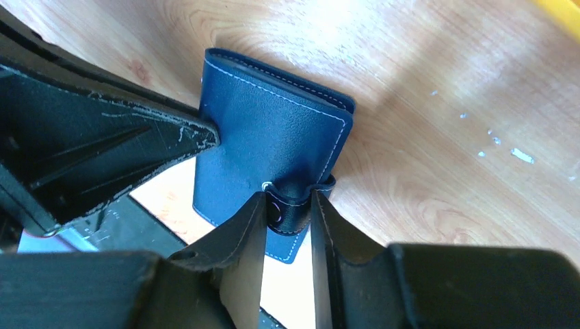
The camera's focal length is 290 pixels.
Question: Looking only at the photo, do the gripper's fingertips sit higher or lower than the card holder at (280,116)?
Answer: The gripper's fingertips are lower in the photo.

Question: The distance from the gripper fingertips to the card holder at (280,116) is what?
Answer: I'd put it at 42 millimetres.

